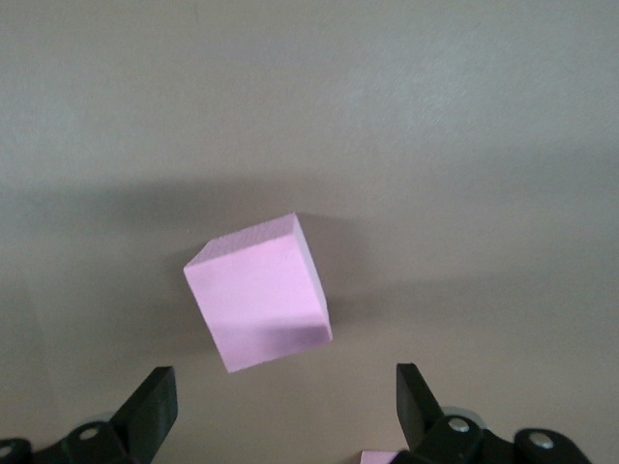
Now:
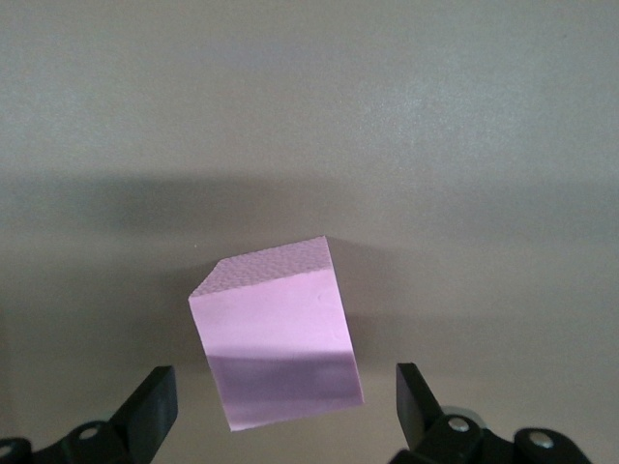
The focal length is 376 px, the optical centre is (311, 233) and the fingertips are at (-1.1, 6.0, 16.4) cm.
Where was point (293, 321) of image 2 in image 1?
[268, 280]
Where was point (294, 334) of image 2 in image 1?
[269, 291]
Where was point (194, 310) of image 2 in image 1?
[189, 277]
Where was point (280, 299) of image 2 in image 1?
[255, 262]
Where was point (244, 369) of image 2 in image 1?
[233, 322]
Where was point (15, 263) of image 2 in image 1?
[38, 260]
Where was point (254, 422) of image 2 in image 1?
[246, 364]
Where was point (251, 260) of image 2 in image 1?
[234, 237]
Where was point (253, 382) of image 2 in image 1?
[242, 332]
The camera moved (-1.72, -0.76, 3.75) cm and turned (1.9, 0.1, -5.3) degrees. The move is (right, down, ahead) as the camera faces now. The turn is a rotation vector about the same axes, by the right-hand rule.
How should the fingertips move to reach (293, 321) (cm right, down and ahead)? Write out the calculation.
In image 1: (268, 280)
Lens distortion: small
Without the rotation = (268, 280) rotated by (-1.9, -0.1, 5.3) degrees = (262, 288)
Disparity in y = 288 − 321 = -33 px
Pixels from centre = 288 − 233 = 55 px
Depth = (focal length × move down − pixels from centre × move ahead) / disparity = (376 × (-0.76) − 55 × 3.75) / (-33) = (-285.76 − 206.25) / (-33) = -492.01 / (-33) = 14.9 cm
Right of the camera = (x − centre x) × depth / focal length = (293 − 311) × 14.9 / 376 = -0.7 cm
Down from the camera = (y − centre y) × depth / focal length = (321 − 233) × 14.9 / 376 = 3.5 cm
Offset = (right, down, depth) − fingertips = (-0.7, 3.5, 14.9) − (-1.1, 6.0, 16.4) = (0.4, -2.5, -1.5) cm
Between the fingers? no
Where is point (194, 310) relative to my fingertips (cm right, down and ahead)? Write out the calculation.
In image 1: (189, 277)
Lens distortion: small
Without the rotation = (189, 277) rotated by (-1.9, -0.1, 5.3) degrees = (184, 278)
Disparity in y = 278 − 310 = -32 px
Pixels from centre = 278 − 233 = 45 px
Depth = (focal length × move down − pixels from centre × move ahead) / disparity = (376 × (-0.76) − 45 × 3.75) / (-32) = (-285.76 − 168.75) / (-32) = -454.51 / (-32) = 14.2 cm
Right of the camera = (x − centre x) × depth / focal length = (194 − 311) × 14.2 / 376 = -4.4 cm
Down from the camera = (y − centre y) × depth / focal length = (310 − 233) × 14.2 / 376 = 2.9 cm
Offset = (right, down, depth) − fingertips = (-4.4, 2.9, 14.2) − (-1.1, 6.0, 16.4) = (-3.3, -3.1, -2.2) cm
Between the fingers? no
